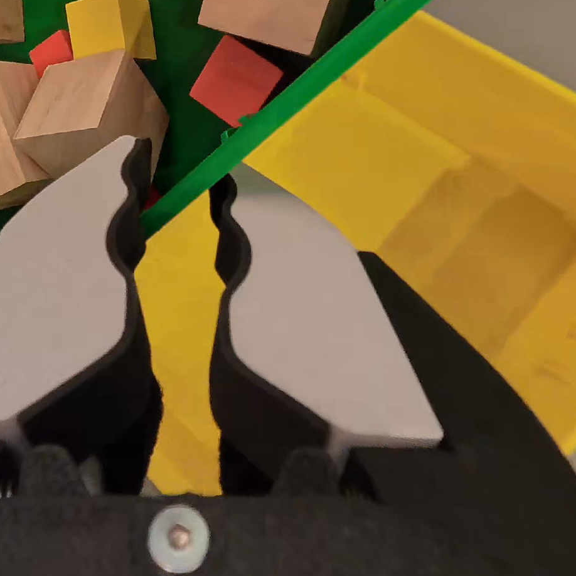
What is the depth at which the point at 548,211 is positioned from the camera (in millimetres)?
347

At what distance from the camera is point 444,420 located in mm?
75

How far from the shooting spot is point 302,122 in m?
0.356

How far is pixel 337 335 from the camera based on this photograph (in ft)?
0.268

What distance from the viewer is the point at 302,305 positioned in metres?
0.085

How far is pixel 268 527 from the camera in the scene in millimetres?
56

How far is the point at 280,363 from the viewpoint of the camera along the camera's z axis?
0.076m

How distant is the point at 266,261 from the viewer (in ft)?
0.300

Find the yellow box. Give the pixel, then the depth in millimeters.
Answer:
[540, 242], 348 millimeters
